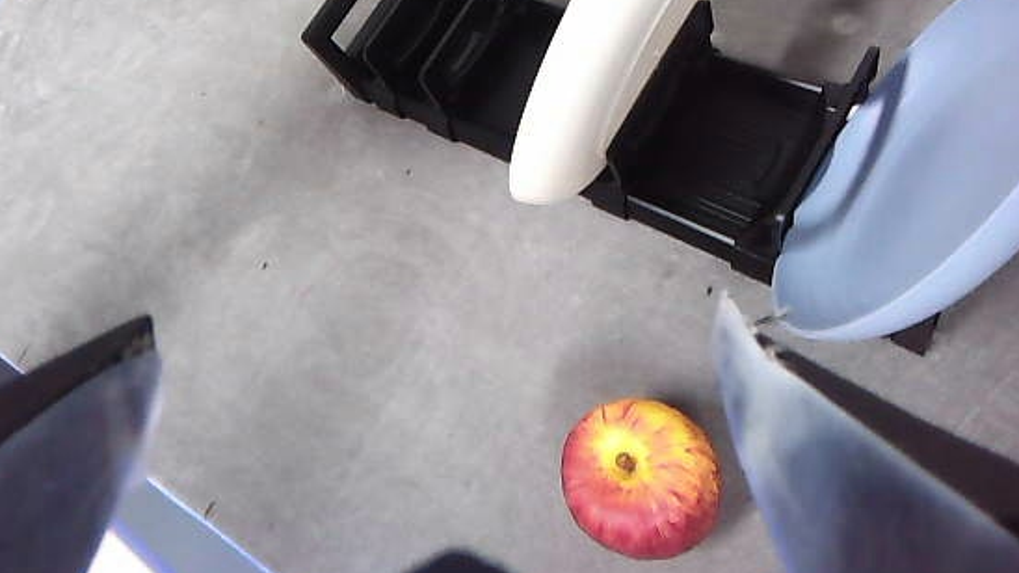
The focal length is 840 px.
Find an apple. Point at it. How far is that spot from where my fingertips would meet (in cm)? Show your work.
Where the fingertips would meet: pixel (443, 339), depth ≈ 13.4 cm
Apple: pixel (638, 480), depth ≈ 37.8 cm
Forward = object depth - fingertip depth = 37.8 - 13.4 = 24.4 cm
Right of the fingertips ≈ 8.7 cm
Down from the fingertips ≈ 11.0 cm
Straight-line distance = √(forward² + right² + down²) = √(24.4² + 8.7² + 11.0²) = 28.1 cm
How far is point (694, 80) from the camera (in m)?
0.51
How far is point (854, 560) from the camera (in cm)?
9.8
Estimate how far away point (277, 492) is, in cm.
50.7
